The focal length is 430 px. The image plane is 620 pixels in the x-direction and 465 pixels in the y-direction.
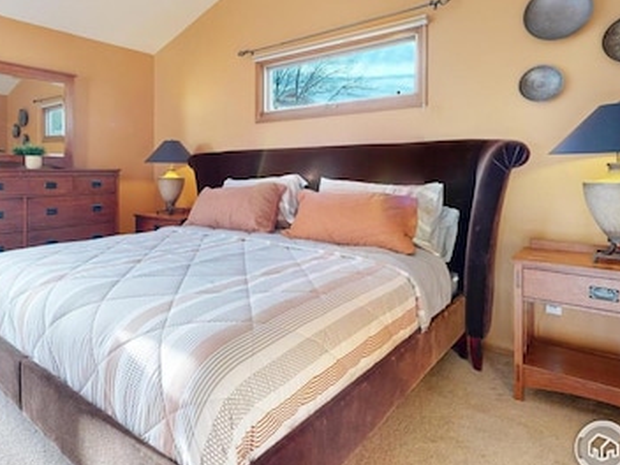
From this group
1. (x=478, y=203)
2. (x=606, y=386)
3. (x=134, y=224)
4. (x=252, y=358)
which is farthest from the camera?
(x=134, y=224)

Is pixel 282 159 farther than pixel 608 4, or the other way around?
pixel 282 159

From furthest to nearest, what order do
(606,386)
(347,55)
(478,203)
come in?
(347,55) → (478,203) → (606,386)

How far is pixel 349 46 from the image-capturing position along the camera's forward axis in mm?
3198

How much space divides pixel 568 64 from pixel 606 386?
1592 mm

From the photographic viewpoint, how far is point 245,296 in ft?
4.50

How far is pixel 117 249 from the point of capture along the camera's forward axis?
6.53 feet

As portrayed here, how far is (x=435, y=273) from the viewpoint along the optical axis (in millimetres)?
2213

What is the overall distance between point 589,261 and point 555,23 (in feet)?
4.14

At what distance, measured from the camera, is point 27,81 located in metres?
3.17

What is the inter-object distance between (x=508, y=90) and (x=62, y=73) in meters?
3.42

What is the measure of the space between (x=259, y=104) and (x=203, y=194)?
1092 mm

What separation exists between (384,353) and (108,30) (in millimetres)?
3746

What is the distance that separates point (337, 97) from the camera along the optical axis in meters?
3.32

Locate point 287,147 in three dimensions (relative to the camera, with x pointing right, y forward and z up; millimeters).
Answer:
(-219, 3462, 693)

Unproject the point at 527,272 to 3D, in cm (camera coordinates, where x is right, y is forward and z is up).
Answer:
(94, 219, -18)

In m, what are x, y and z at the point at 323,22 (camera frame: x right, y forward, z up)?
(0.06, 3.26, 1.59)

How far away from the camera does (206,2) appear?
378 cm

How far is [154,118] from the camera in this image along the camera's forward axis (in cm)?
435

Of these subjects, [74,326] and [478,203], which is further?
[478,203]

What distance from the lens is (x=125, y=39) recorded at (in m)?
3.88

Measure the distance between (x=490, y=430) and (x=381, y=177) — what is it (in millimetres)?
1531

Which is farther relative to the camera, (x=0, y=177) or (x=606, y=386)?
(x=0, y=177)
